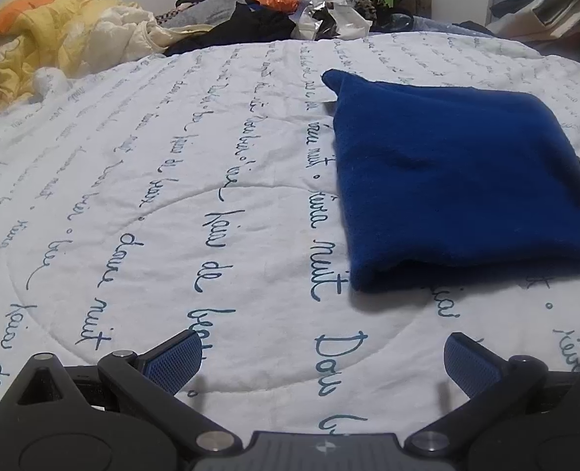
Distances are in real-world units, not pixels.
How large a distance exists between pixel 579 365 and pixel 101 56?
91.3cm

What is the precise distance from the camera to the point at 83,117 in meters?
0.44

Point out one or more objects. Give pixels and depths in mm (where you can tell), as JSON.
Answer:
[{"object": "white quilt", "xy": [157, 214], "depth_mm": 255}, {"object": "solid royal-blue folded cloth", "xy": [467, 174], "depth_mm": 216}, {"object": "yellow crumpled duvet", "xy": [24, 42]}]

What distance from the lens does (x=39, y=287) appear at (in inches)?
8.09

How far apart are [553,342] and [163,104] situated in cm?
47.1

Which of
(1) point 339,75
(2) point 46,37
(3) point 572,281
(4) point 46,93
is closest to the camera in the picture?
(3) point 572,281

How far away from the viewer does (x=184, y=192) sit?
27.2cm

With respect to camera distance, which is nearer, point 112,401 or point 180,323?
point 112,401

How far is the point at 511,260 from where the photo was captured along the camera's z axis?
18.0cm

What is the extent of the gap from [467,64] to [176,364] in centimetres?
65.7

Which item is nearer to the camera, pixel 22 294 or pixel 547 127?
pixel 22 294

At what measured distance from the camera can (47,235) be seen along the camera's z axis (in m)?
0.25

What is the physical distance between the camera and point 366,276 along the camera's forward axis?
0.18 metres

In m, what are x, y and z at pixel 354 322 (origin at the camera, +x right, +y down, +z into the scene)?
(0.032, 0.043, 0.177)

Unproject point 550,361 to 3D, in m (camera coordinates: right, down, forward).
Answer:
(0.131, 0.064, 0.144)

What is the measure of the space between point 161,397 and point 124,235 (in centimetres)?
19.0

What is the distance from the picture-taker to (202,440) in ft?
0.20

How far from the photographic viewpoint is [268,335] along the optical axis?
0.572 feet
